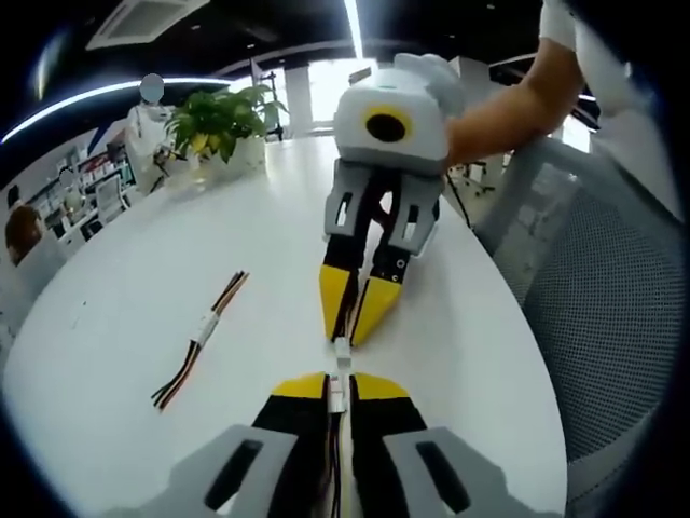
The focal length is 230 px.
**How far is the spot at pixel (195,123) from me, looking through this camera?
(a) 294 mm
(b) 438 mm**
(b) 438 mm

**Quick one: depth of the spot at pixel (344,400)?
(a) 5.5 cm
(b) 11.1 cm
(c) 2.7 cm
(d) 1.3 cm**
(b) 11.1 cm

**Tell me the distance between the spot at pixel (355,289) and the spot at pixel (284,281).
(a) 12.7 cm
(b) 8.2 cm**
(b) 8.2 cm

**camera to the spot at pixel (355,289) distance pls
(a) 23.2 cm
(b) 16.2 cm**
(b) 16.2 cm

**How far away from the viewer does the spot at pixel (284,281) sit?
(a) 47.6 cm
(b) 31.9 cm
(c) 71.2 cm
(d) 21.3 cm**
(d) 21.3 cm

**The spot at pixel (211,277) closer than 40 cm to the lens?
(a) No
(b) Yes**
(b) Yes

